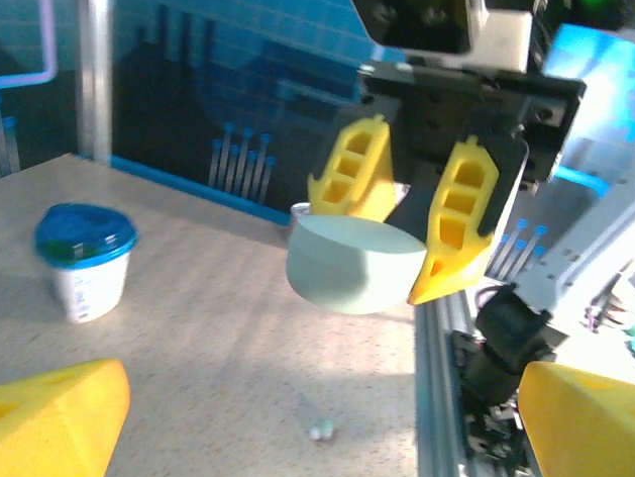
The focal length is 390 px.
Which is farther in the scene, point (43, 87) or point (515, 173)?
point (43, 87)

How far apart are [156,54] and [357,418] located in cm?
68.9

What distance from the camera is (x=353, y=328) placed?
1.790ft

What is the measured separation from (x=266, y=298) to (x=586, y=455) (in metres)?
0.500

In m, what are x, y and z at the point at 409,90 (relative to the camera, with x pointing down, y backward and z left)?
(-0.065, -0.173, -0.041)

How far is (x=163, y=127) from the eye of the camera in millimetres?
774

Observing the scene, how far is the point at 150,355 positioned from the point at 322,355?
200 mm

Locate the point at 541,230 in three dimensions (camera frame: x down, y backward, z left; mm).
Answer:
(-14, -710, -408)

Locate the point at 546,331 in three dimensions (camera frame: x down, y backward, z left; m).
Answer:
(0.097, -0.403, -0.237)

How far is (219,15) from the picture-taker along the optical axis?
0.657 m

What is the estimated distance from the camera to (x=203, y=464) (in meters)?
0.344

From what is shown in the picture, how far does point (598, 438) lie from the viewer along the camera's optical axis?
0.067 m

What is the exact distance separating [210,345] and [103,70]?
58.0 cm

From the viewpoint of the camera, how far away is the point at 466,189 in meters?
0.147

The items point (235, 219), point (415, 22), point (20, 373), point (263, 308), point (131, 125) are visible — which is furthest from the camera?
point (131, 125)

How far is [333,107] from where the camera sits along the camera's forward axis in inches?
27.12

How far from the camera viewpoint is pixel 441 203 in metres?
0.149

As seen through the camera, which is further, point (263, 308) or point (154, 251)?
point (154, 251)

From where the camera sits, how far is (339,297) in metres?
0.124

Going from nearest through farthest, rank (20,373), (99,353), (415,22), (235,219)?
(415,22) → (20,373) → (99,353) → (235,219)

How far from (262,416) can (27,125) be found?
0.625 metres

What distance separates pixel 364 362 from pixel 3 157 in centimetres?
65.3

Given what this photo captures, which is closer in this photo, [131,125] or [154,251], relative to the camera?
[154,251]
